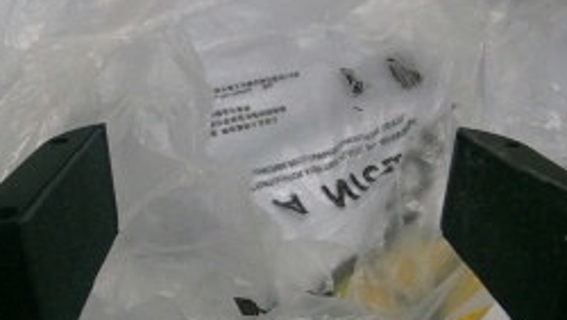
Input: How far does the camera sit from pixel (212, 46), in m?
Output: 0.246 m.
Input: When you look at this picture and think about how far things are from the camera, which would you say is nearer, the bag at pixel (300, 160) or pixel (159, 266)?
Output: Pixel (159, 266).
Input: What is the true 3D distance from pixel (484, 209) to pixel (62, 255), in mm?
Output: 79 mm.
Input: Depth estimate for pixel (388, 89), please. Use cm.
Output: 25.3 cm.
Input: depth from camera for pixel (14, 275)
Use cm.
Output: 6.9 cm.
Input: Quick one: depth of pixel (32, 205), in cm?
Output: 7.0 cm.
